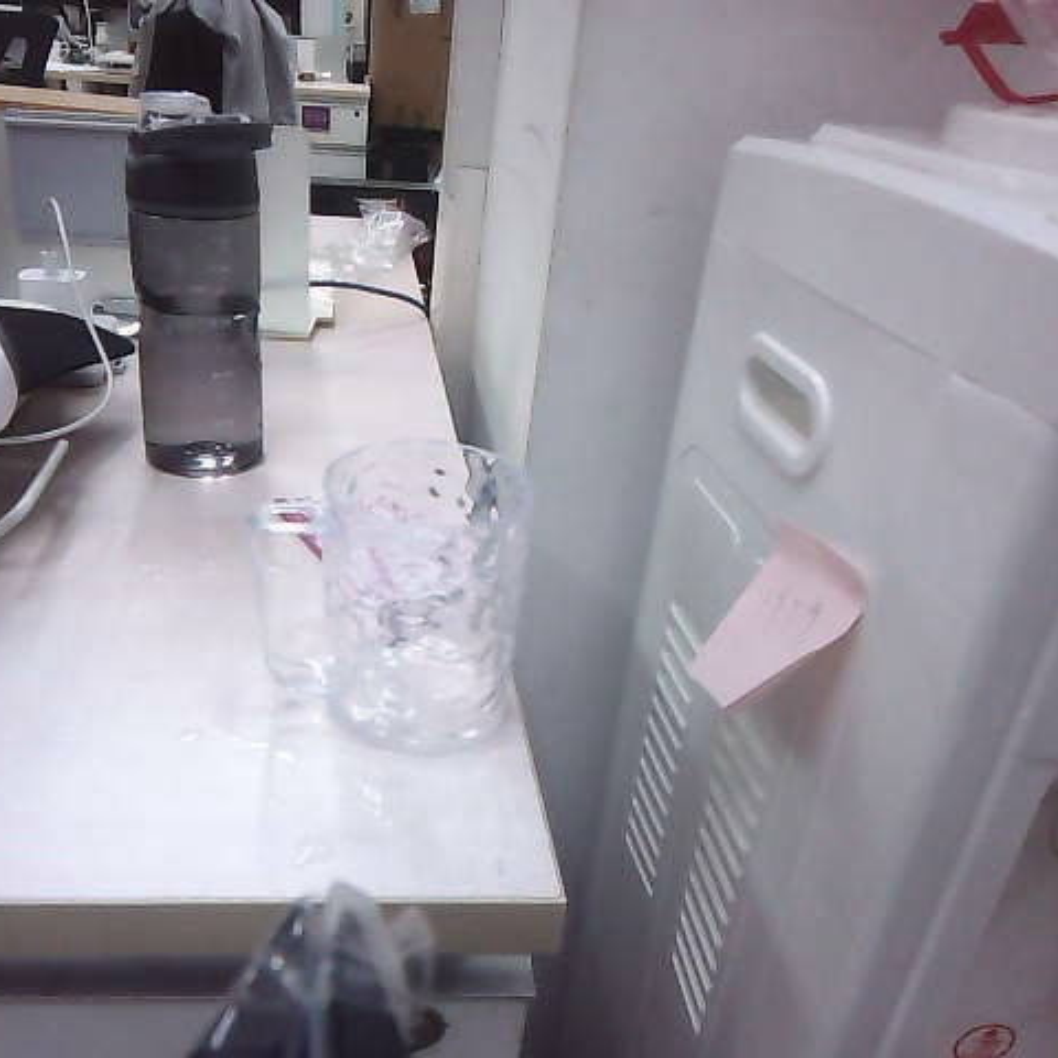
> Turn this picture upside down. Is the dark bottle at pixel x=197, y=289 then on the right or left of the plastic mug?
right
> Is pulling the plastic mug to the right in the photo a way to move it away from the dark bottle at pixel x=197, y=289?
yes
